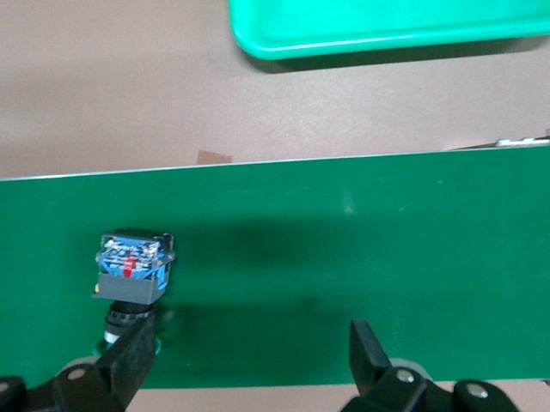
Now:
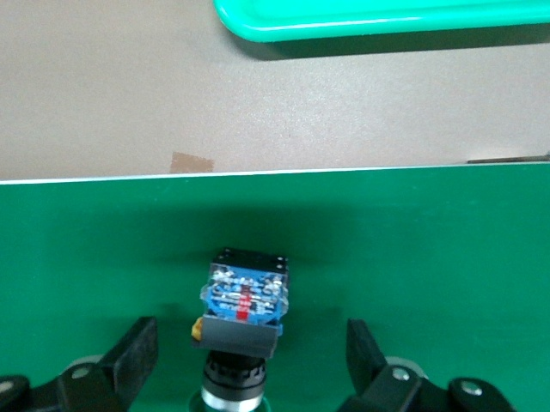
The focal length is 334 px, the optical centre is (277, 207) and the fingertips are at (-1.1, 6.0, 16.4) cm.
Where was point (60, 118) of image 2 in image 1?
[104, 125]
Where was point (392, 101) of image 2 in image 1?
[378, 104]
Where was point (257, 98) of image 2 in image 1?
[267, 104]
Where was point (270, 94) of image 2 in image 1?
[277, 101]
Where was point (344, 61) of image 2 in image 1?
[337, 72]
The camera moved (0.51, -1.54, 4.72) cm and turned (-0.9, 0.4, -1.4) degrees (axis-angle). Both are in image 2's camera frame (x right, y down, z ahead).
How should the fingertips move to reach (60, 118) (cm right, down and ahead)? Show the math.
Same point in image 1: (104, 125)
Lens distortion: small
With the camera's turn undone = (104, 125) rotated by (0.9, -0.4, 1.4) degrees = (102, 115)
Parallax in x = 102 − 60 = 42 px
Pixels from centre = 102 − 277 = -175 px
Depth = (focal length × move right − pixels from centre × move ahead) / parallax = (334 × 0.51 − (-175) × 4.72) / 42 = (170.34 − (-826)) / 42 = 996.34 / 42 = 23.7 cm
Right of the camera ≈ -15.6 cm
Down from the camera ≈ -6.4 cm
From the fingertips = (right, down, depth) − fingertips = (-15.6, -6.4, 23.7) − (-1.1, 6.0, 16.4) = (-14.5, -12.4, 7.3) cm
Is that point where the fingertips would close? no
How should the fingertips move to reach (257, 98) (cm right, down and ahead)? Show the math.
Same point in image 1: (267, 104)
Lens distortion: small
With the camera's turn undone = (267, 104) rotated by (0.9, -0.4, 1.4) degrees = (267, 98)
Parallax in x = 267 − 257 = 10 px
Pixels from centre = 267 − 277 = -10 px
Depth = (focal length × move right − pixels from centre × move ahead) / parallax = (334 × 0.51 − (-10) × 4.72) / 10 = (170.34 − (-47.2)) / 10 = 217.54 / 10 = 21.8 cm
Right of the camera = (x − centre x) × depth / focal length = (257 − 277) × 21.8 / 334 = -1.3 cm
Down from the camera = (y − centre y) × depth / focal length = (98 − 207) × 21.8 / 334 = -7.1 cm
From the fingertips = (right, down, depth) − fingertips = (-1.3, -7.1, 21.8) − (-1.1, 6.0, 16.4) = (-0.2, -13.1, 5.4) cm
Is that point where the fingertips would close? no
